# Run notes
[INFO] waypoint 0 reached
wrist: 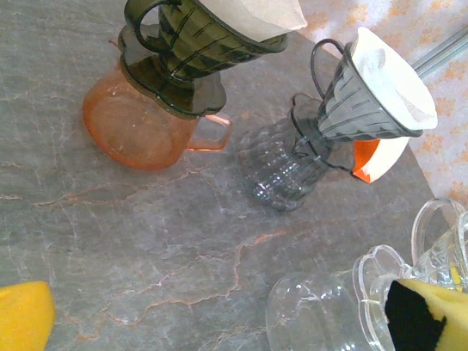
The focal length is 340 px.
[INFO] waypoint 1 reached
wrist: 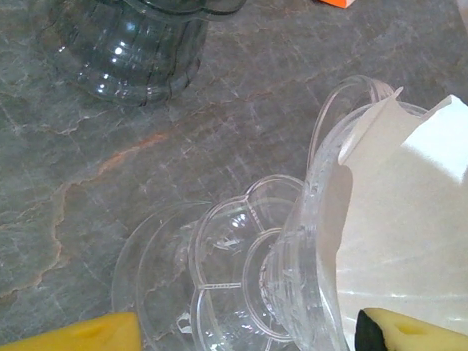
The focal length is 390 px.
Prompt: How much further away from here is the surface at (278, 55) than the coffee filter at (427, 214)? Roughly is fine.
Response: 21 cm, approximately.

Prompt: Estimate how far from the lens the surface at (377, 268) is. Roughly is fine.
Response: About 16 cm.

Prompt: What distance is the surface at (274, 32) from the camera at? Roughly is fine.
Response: That's 36 cm.

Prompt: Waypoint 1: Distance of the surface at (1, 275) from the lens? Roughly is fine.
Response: Around 20 cm.

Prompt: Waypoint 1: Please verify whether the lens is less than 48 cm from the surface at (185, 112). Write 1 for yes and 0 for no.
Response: 1

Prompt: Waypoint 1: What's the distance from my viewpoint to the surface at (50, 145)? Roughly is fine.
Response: Around 23 cm.

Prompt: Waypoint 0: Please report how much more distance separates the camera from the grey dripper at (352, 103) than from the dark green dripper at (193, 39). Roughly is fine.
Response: 8 cm behind.

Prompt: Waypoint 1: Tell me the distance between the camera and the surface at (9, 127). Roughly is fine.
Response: Around 22 cm.

